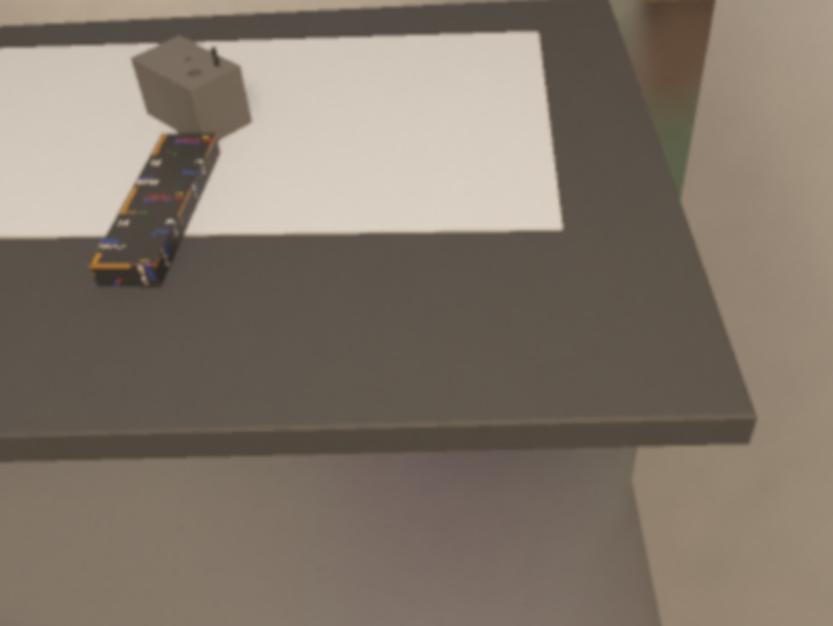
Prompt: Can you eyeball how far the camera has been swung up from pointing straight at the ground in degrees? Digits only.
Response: 46

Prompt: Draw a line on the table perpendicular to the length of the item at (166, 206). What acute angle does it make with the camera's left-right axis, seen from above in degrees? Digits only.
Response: 8

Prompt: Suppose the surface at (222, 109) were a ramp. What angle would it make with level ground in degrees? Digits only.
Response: 90

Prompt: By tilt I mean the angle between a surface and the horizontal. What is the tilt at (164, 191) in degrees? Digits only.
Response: 0

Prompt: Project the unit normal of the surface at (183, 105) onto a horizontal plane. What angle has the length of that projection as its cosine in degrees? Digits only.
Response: 1

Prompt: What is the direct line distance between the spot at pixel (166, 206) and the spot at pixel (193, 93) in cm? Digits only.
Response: 11

